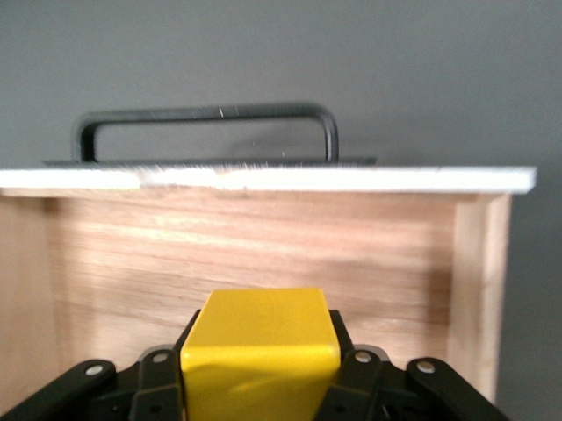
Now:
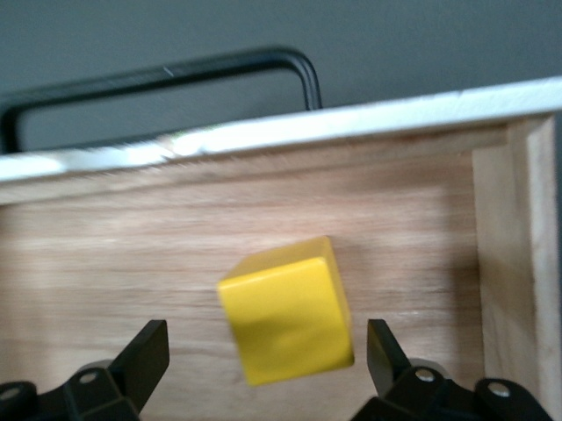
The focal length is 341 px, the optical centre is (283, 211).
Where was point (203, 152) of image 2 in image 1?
[244, 188]
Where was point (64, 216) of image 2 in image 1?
[118, 207]
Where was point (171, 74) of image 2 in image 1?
[224, 115]
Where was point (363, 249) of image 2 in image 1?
[358, 265]
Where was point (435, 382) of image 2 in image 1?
on the gripper
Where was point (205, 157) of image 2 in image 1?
[245, 190]
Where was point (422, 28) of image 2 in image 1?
[437, 75]
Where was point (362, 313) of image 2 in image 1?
[351, 316]
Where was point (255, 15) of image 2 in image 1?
[291, 45]
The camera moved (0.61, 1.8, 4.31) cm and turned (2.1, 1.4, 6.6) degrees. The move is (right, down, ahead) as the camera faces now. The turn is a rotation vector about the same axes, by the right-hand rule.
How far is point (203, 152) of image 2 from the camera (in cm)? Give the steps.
In image 1: (244, 188)
Lens distortion: small
Without the rotation = (244, 188) rotated by (-2.1, -1.4, -6.6) degrees = (234, 206)
Parallax in y = 206 - 152 = 54 px
Pixels from centre = 206 - 211 = -5 px
Depth = (focal length * move down - pixels from centre * move ahead) / parallax = (341 * 1.8 - (-5) * 4.31) / 54 = (613.8 - (-21.55)) / 54 = 635.35 / 54 = 11.8 cm
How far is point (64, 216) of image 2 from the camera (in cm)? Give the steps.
In image 1: (118, 207)
Lens distortion: small
Without the rotation = (118, 207) rotated by (-2.1, -1.4, -6.6) degrees = (109, 239)
Parallax in x = 109 - 64 = 45 px
Pixels from centre = 109 - 283 = -174 px
Depth = (focal length * move right - pixels from centre * move ahead) / parallax = (341 * 0.61 - (-174) * 4.31) / 45 = (208.01 - (-749.94)) / 45 = 957.95 / 45 = 21.3 cm
